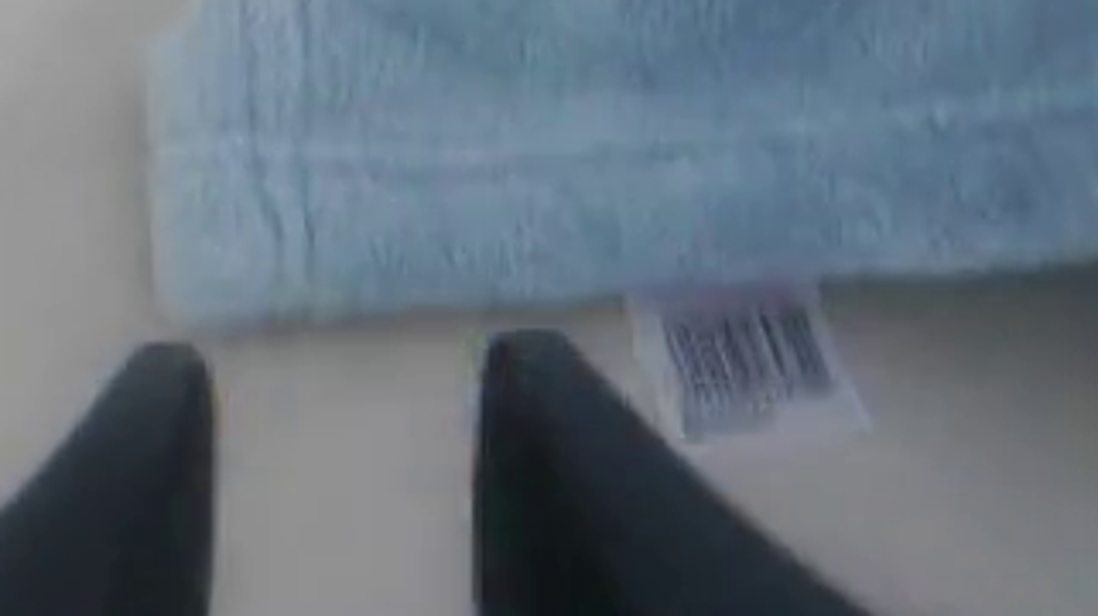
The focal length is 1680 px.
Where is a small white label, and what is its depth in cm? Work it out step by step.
Position in the image: (743, 361)
Edge pixels: (649, 371), (840, 356)
Size in the image = √((840 - 649)² + (371 - 356)²) = 192 px
Physical size ≈ 2.8 cm
Depth = focal length × physical size / size in the image = 1680 × 2.8 / 192 = 24.5 cm
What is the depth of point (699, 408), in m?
0.232
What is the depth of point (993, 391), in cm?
24.1
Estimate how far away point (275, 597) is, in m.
0.207
